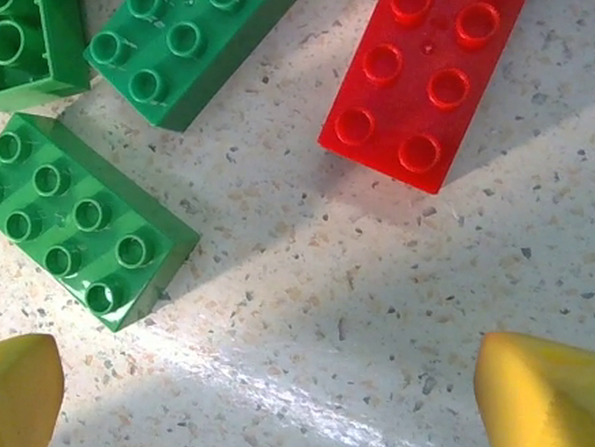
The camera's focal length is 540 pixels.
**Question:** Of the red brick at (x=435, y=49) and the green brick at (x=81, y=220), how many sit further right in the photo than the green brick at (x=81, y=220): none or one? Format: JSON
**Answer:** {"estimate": "one"}

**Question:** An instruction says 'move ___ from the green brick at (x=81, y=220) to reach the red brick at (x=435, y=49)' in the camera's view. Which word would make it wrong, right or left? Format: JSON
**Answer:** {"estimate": "left"}

